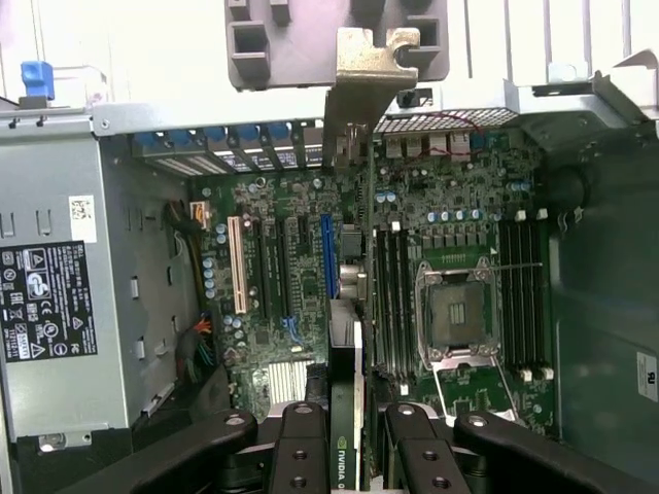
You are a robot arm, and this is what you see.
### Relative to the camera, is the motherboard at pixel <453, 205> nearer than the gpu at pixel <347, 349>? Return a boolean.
False

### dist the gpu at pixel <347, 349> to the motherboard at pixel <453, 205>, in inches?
Straight line: 10.9 in.

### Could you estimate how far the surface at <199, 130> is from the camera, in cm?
Approximately 25.4 cm.

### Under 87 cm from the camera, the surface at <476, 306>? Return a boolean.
True

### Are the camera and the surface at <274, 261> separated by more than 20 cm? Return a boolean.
True

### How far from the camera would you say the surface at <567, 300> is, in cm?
Its depth is about 35.7 cm.

